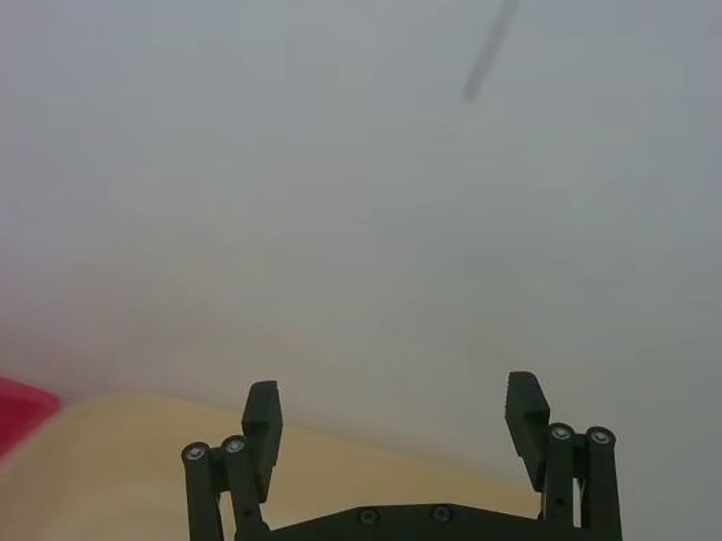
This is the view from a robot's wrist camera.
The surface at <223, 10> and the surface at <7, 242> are 24.1 centimeters apart.
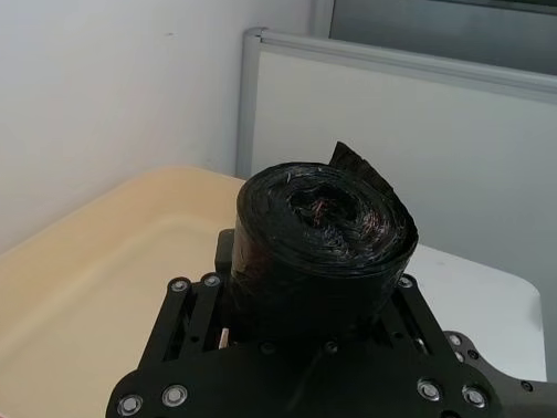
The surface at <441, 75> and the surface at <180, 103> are 37.5 centimeters apart.
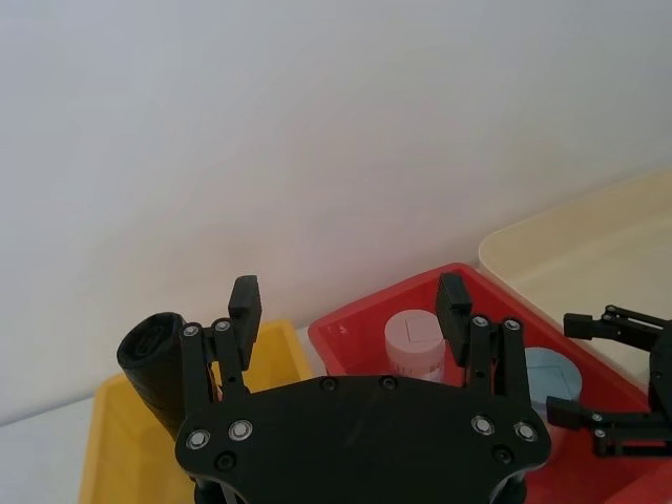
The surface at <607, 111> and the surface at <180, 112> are 49.2 centimeters apart.
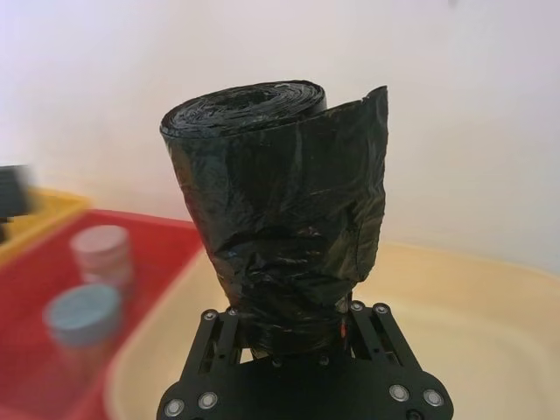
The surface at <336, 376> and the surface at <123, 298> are 31.9 centimeters apart.
